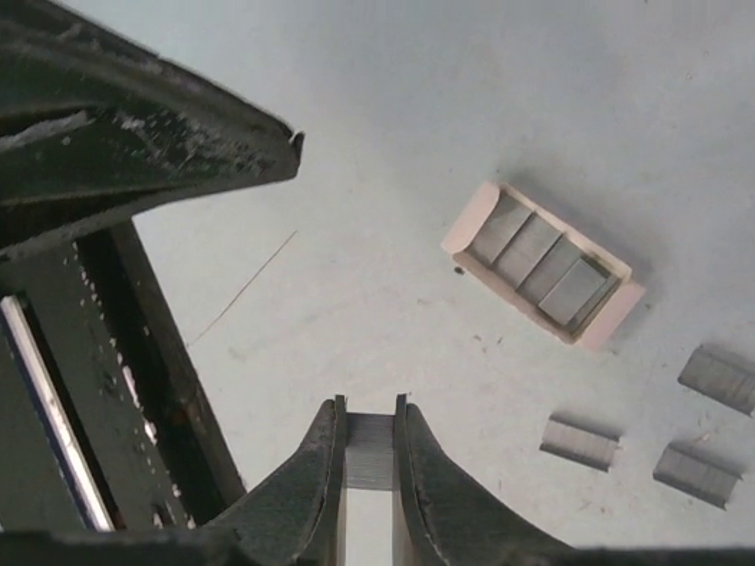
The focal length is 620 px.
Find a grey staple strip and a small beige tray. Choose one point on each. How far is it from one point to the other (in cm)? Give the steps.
Grey staple strip: at (683, 473), depth ≈ 22.2 cm
Small beige tray: at (544, 266), depth ≈ 22.3 cm
Gap in the image plane ≈ 9.0 cm
Depth gap = 22.3 - 22.2 = 0.1 cm
Total distance = √(gap in the image plane² + depth gap²) = √(9.0² + 0.1²) = 9.0 cm
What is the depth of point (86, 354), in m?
0.301
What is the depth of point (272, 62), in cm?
25.0
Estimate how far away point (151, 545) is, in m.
0.034
